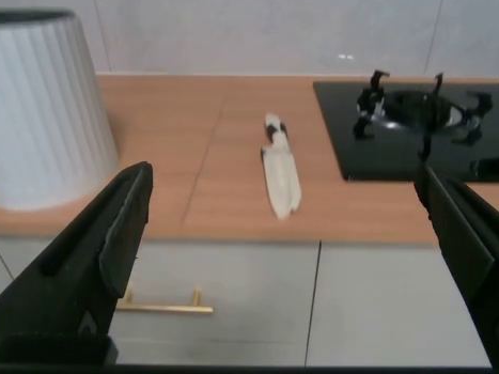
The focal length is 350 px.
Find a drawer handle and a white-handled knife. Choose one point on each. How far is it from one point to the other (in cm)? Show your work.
Drawer handle: at (182, 309), depth: about 46.5 cm
White-handled knife: at (284, 190), depth: about 39.8 cm
Gap in the image plane: about 20.8 cm
Depth gap = 46.5 - 39.8 = 6.7 cm
Distance = sqrt(gap in the image plane^2 + depth gap^2) = sqrt(20.8^2 + 6.7^2) = 21.9 cm
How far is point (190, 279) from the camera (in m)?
0.458
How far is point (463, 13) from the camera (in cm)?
80.4
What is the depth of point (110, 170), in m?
0.456
